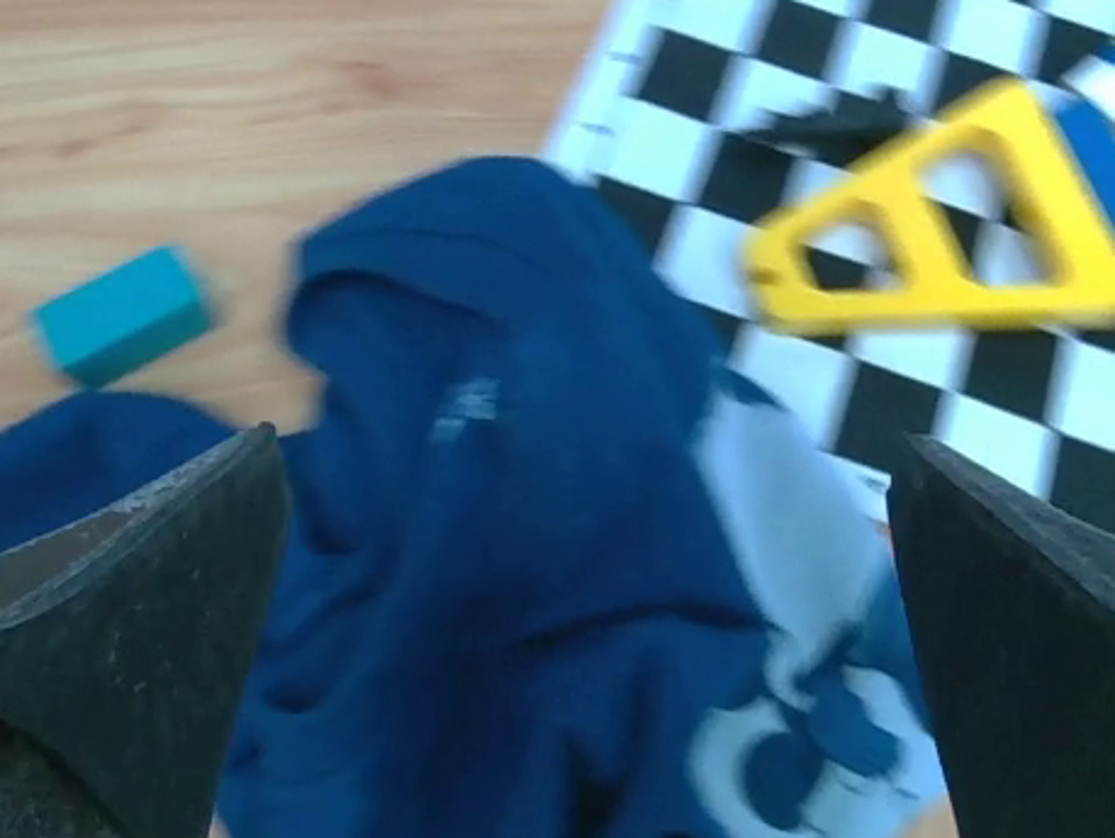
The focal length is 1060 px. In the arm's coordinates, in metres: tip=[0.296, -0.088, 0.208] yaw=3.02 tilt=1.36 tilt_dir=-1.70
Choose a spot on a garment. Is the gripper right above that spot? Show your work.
Garment: at (583, 712)
Where the gripper would land: (574, 628)
Offset right in the picture ≈ 0.002 m
Offset up in the picture ≈ -0.022 m
Picture right, in the arm's axes = (cos(yaw), sin(yaw)) = (cos(3.02), sin(3.02)) = (-0.993, 0.121)
Picture up, in the arm's axes = (-sin(yaw), cos(yaw)) = (-0.121, -0.993)
Move = offset right × picture right + offset up × picture up = 0.002 × (-0.993, 0.121) + (-0.022) × (-0.121, -0.993) = (0.001, 0.022) m
New position = tip + move = (0.296, -0.088) + (0.001, 0.022) = (0.297, -0.066) m
Distance to move = √(0.001² + 0.022²) = 0.022 m
Lined up (within 0.02 m)? 0.022 ≥ 0.02, so no
